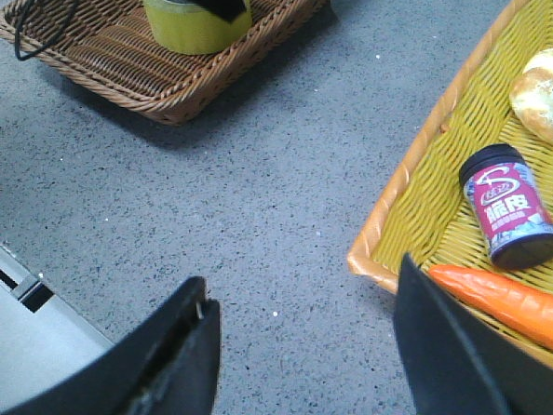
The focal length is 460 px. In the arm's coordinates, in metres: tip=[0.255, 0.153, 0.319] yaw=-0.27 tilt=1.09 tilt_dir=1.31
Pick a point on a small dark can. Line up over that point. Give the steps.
Small dark can: at (522, 235)
Where the gripper would land: below the image
Offset right in the image ≈ 0.135 m
Offset up in the image ≈ 0.113 m
Image right, in the arm's axes = (cos(yaw), sin(yaw)) = (cos(-0.27), sin(-0.27)) = (0.964, -0.267)
Image up, in the arm's axes = (-sin(yaw), cos(yaw)) = (0.267, 0.964)
Move = offset right × image right + offset up × image up = 0.135 × (0.964, -0.267) + 0.113 × (0.267, 0.964) = (0.160, 0.073) m
Goal = tip + move = (0.255, 0.153) + (0.160, 0.073) = (0.415, 0.226) m
Length of the move = √(0.160² + 0.073²) = 0.176 m
Lined up before moving (within 0.02 m)? 0.176 ≥ 0.02, so no
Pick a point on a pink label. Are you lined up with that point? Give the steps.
Pink label: at (505, 198)
Where the gripper would land: below the image
Offset right in the image ≈ 0.133 m
Offset up in the image ≈ 0.144 m
Image right, in the arm's axes = (cos(yaw), sin(yaw)) = (cos(-0.27), sin(-0.27)) = (0.964, -0.267)
Image up, in the arm's axes = (-sin(yaw), cos(yaw)) = (0.267, 0.964)
Move = offset right × image right + offset up × image up = 0.133 × (0.964, -0.267) + 0.144 × (0.267, 0.964) = (0.167, 0.103) m
Goal = tip + move = (0.255, 0.153) + (0.167, 0.103) = (0.422, 0.256) m
Length of the move = √(0.167² + 0.103²) = 0.196 m
Lined up (within 0.02 m)? 0.196 ≥ 0.02, so no
